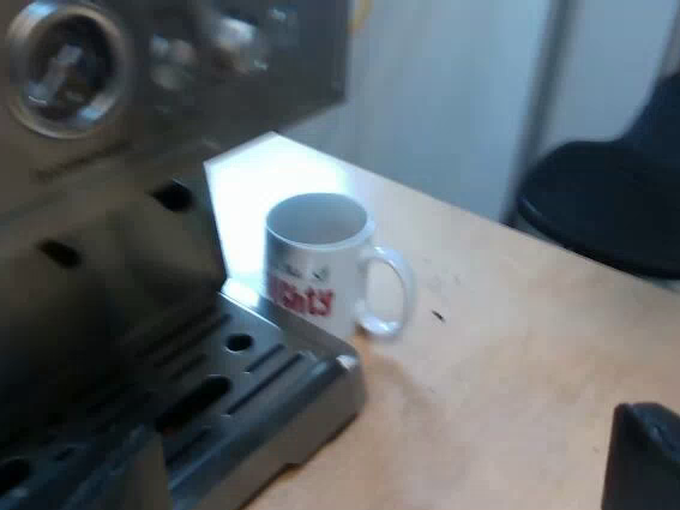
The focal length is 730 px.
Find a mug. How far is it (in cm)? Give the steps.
Location: (319, 264)
Edges: (265, 266), (409, 266)
Apparent size = 409 − 265 = 144 px
True size ≈ 10.4 cm
Distance = focal length × true size / apparent size = 730 × 10.4 / 144 = 52.7 cm
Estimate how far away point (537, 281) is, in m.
0.641
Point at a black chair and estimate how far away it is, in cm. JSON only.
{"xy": [643, 192], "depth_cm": 113.7}
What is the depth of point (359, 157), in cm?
161.7
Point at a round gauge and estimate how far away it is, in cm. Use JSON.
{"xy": [65, 65], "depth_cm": 24.1}
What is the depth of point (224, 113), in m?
0.305
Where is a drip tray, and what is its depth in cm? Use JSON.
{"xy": [271, 383], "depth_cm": 44.2}
